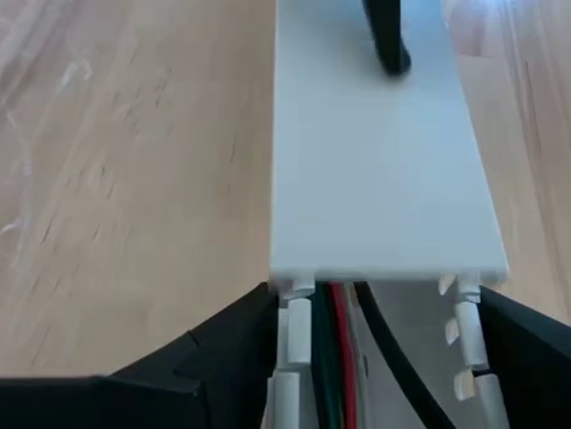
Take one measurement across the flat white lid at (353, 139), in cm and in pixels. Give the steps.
Physical size: about 5.2 cm
Edge pixels: (273, 139), (475, 140)
Apparent size = sqrt((475 - 273)^2 + (140 - 139)^2) = 202 px
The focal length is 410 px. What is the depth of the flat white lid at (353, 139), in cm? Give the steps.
Distance from the camera = focal length * physical size / apparent size = 410 * 5.2 / 202 = 10.6 cm
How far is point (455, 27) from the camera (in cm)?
19.9
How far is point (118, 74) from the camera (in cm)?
16.5
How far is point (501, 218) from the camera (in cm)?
15.1
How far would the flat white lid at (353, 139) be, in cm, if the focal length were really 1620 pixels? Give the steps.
Distance from the camera = focal length * physical size / apparent size = 1620 * 5.2 / 202 = 41.7 cm
